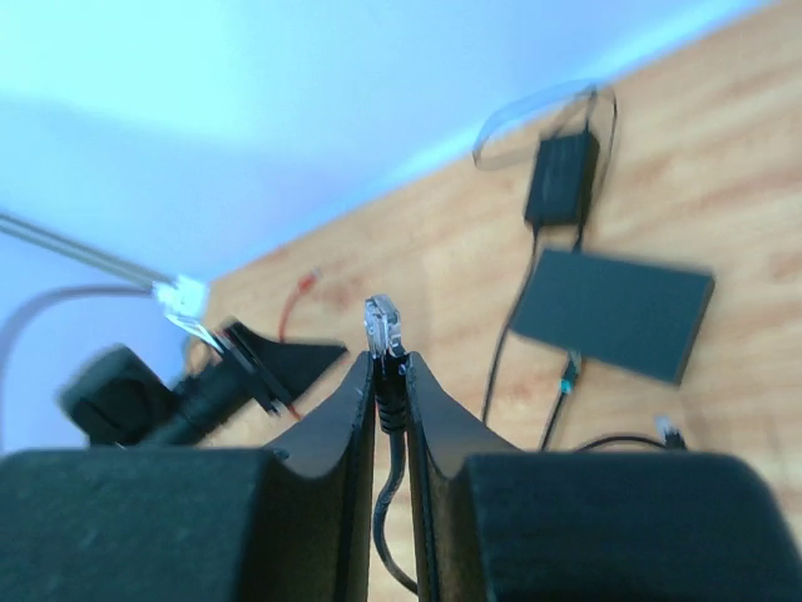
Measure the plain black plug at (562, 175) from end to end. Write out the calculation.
Physical size ≈ 9.8 cm
Edge pixels: (554, 224), (570, 134)
Size in the image = √((570 − 554)² + (224 − 134)²) = 91 px
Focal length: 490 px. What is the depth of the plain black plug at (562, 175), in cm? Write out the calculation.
Distance = focal length × physical size ÷ size in the image = 490 × 9.8 ÷ 91 = 52.8 cm
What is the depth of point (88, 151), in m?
0.69
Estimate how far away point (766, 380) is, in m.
0.37
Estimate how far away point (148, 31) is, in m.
0.52
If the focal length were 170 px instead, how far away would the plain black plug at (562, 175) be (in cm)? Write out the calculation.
Distance = focal length × physical size ÷ size in the image = 170 × 9.8 ÷ 91 = 18.3 cm
